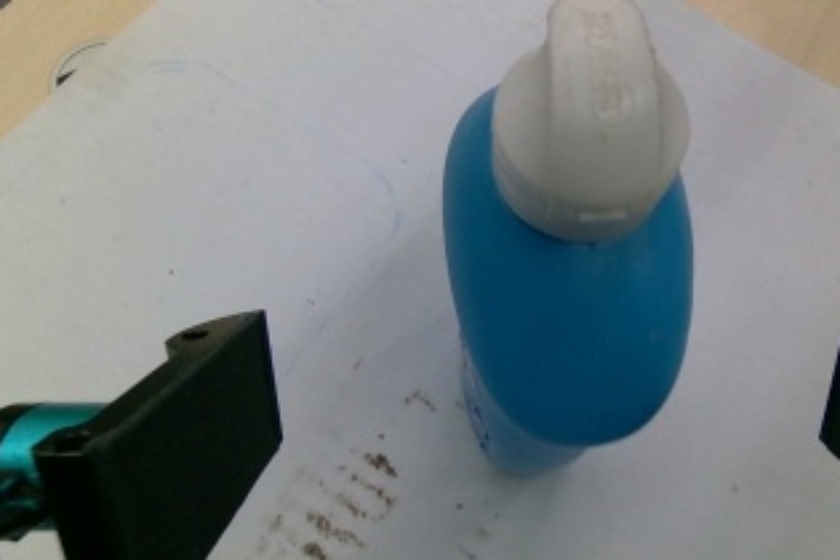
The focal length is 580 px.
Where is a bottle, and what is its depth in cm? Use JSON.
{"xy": [566, 225], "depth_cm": 9.6}
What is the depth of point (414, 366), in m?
0.273
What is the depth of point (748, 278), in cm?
29.1
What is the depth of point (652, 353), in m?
0.111
